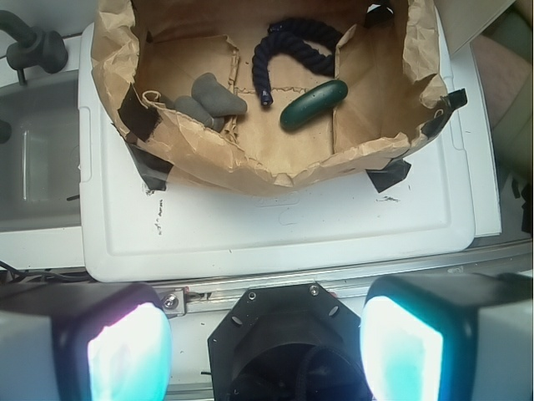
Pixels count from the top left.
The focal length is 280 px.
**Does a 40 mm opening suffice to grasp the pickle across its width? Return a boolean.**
true

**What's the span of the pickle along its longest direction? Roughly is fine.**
74 mm

